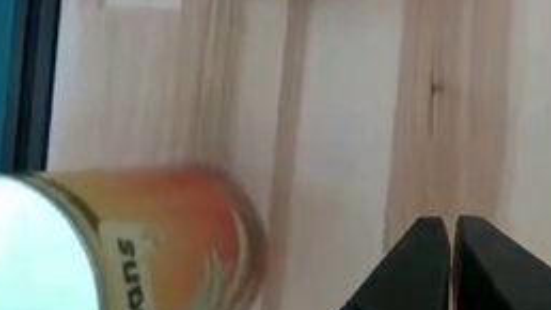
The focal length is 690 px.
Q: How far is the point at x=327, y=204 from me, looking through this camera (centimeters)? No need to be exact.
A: 26
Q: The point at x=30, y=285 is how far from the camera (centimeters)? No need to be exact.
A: 18
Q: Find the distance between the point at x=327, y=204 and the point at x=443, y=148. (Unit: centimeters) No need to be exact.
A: 5
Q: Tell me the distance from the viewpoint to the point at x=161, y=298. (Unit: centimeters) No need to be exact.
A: 20
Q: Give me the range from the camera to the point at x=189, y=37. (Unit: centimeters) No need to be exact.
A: 28
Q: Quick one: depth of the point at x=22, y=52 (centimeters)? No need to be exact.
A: 30
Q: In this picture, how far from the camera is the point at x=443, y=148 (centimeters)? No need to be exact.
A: 24
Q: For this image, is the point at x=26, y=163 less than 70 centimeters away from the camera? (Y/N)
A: Y
